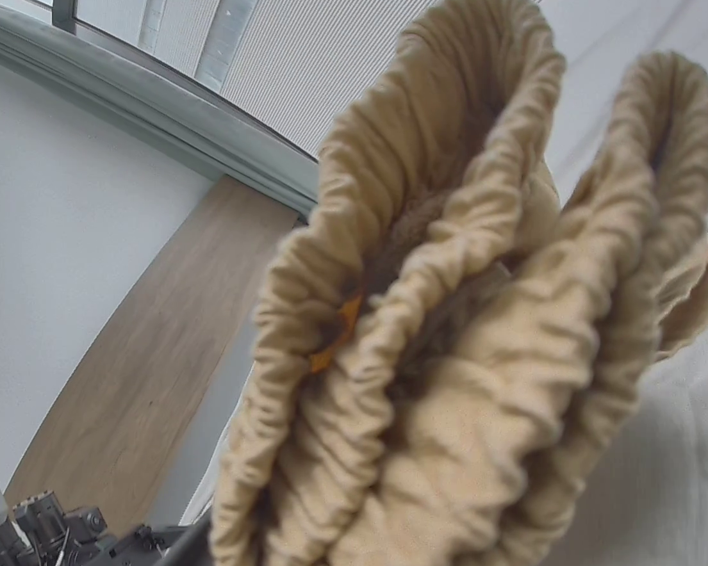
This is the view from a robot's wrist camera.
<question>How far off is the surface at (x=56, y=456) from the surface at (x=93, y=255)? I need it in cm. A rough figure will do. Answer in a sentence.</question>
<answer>Measured point to point, the surface at (x=93, y=255) and the surface at (x=56, y=456) are 70 centimetres apart.</answer>
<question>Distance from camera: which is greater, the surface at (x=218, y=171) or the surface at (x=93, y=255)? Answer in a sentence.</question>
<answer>Between the surface at (x=218, y=171) and the surface at (x=93, y=255), the one lying at greater depth is the surface at (x=218, y=171).</answer>
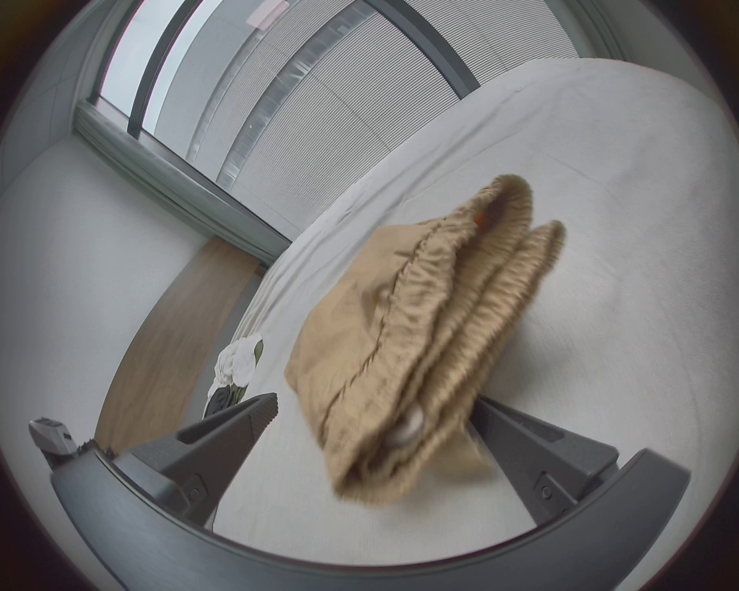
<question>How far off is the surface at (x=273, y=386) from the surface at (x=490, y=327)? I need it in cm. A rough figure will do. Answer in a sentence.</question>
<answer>Measured point to point, the surface at (x=490, y=327) and the surface at (x=273, y=386) are 36 centimetres apart.</answer>
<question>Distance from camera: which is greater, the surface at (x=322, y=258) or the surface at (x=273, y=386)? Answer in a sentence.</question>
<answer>Between the surface at (x=322, y=258) and the surface at (x=273, y=386), the one lying at greater depth is the surface at (x=322, y=258).</answer>
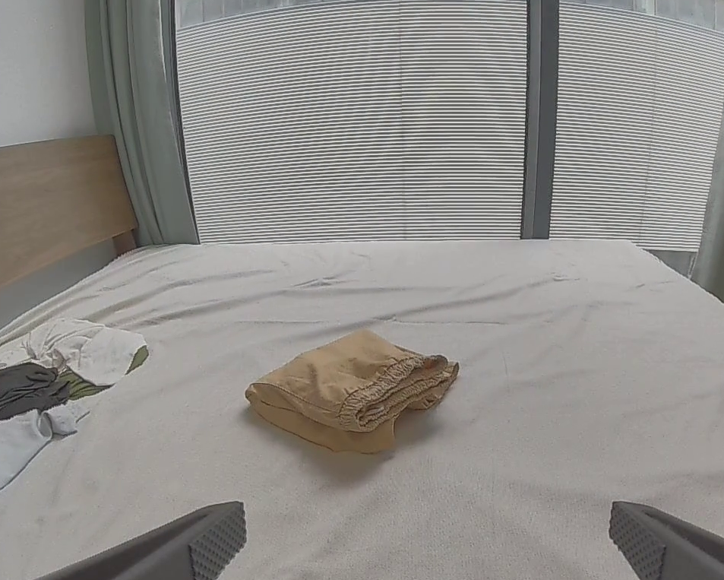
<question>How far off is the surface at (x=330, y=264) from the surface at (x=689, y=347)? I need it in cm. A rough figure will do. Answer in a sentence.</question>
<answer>Measured point to point, the surface at (x=689, y=347) and the surface at (x=330, y=264) are 93 centimetres apart.</answer>
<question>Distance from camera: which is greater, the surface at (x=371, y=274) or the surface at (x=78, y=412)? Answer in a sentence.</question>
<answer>Between the surface at (x=371, y=274) and the surface at (x=78, y=412), the one lying at greater depth is the surface at (x=371, y=274).</answer>
